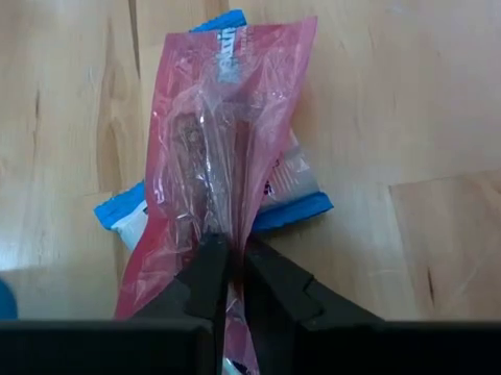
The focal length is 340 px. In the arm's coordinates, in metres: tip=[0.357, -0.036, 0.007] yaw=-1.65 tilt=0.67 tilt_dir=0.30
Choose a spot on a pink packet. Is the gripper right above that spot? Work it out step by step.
Pink packet: at (216, 178)
Spot straight below the gripper: (242, 253)
Offset right in the image ≈ -0.003 m
Offset up in the image ≈ 0.020 m
Image right, in the arm's axes = (cos(yaw), sin(yaw)) = (cos(-1.65), sin(-1.65)) = (-0.079, -0.997)
Image up, in the arm's axes = (-sin(yaw), cos(yaw)) = (0.997, -0.079)
Move = offset right × image right + offset up × image up = -0.003 × (-0.079, -0.997) + 0.020 × (0.997, -0.079) = (0.020, 0.001) m
New position = tip + move = (0.357, -0.036) + (0.020, 0.001) = (0.377, -0.035) m
Length of the move = √(0.020² + 0.001²) = 0.02002 m
Lined up (within 0.02 m)? 0.02002 ≥ 0.02, so no
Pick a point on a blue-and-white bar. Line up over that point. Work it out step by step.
Blue-and-white bar: at (285, 203)
Spot straight below the gripper: (242, 253)
Offset right in the image ≈ 0.017 m
Offset up in the image ≈ 0.013 m
Image right, in the arm's axes = (cos(yaw), sin(yaw)) = (cos(-1.65), sin(-1.65)) = (-0.079, -0.997)
Image up, in the arm's axes = (-sin(yaw), cos(yaw)) = (0.997, -0.079)
Move = offset right × image right + offset up × image up = 0.017 × (-0.079, -0.997) + 0.013 × (0.997, -0.079) = (0.012, -0.018) m
New position = tip + move = (0.357, -0.036) + (0.012, -0.018) = (0.369, -0.054) m
Length of the move = √(0.012² + (-0.018)²) = 0.022 m
Lined up to begin with (within 0.02 m)? 0.022 ≥ 0.02, so no
